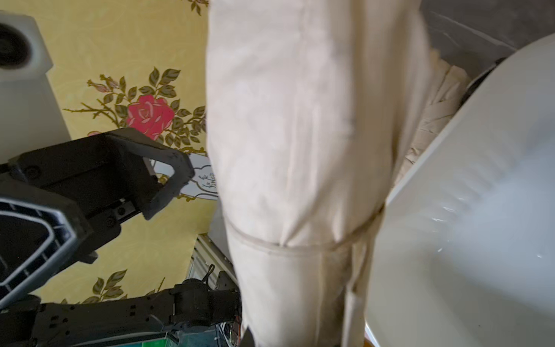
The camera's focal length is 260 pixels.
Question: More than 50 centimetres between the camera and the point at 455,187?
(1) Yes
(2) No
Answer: 2

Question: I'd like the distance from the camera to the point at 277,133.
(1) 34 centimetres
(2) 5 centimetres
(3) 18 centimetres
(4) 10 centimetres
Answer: 2

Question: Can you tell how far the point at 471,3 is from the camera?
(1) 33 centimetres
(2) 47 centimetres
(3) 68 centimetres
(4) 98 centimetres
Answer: 1

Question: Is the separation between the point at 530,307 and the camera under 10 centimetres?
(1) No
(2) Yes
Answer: 1

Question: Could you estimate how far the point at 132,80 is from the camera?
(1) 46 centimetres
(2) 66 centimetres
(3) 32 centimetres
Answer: 2

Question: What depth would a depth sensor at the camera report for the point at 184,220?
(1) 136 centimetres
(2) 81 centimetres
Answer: 2

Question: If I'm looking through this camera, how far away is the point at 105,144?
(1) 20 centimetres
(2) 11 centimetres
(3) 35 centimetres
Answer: 1

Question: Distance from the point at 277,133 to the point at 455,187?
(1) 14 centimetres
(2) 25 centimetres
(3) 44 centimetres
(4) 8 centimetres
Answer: 2

